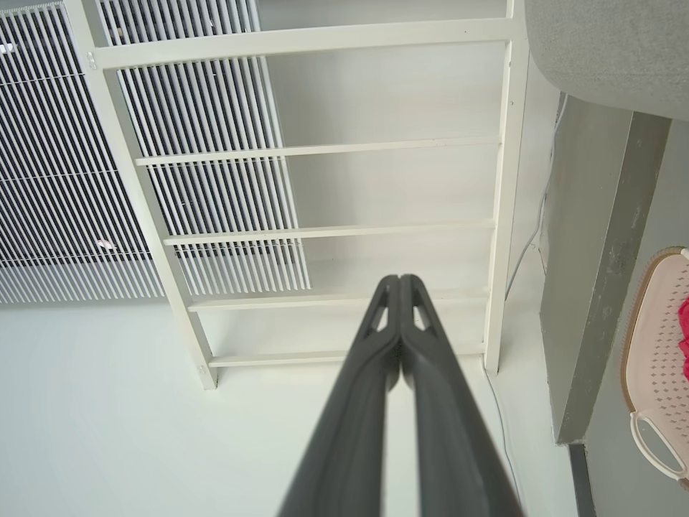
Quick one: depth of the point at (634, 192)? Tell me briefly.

Relative to the camera, the point at (634, 192) sits at a depth of 59 cm.

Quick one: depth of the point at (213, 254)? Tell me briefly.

Relative to the camera, the point at (213, 254) sits at a depth of 97 cm.

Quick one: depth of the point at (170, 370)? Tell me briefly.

Relative to the camera, the point at (170, 370) sits at a depth of 115 cm.

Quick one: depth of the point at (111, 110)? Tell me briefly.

Relative to the camera, the point at (111, 110) sits at a depth of 80 cm.

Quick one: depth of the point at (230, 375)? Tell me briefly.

Relative to the camera, the point at (230, 375) sits at a depth of 111 cm.

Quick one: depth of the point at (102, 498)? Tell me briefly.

Relative to the camera, the point at (102, 498) sits at a depth of 103 cm.

